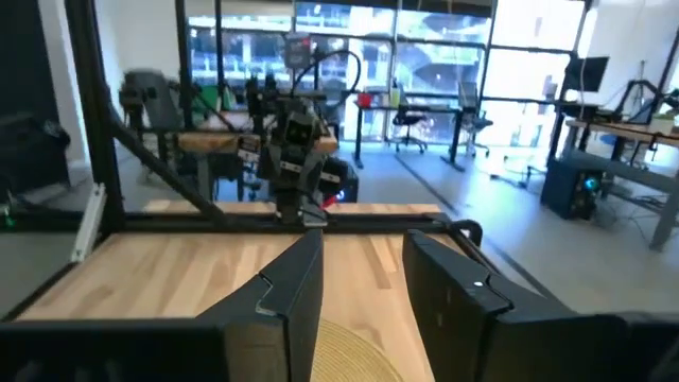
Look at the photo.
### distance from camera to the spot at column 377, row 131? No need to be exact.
16 ft

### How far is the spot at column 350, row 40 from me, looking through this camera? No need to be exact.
16 ft

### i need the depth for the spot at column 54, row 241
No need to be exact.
2 ft

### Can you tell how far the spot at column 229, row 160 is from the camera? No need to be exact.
6 ft

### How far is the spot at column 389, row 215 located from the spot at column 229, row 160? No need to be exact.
4 ft

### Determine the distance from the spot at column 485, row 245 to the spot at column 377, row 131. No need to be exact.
9 ft

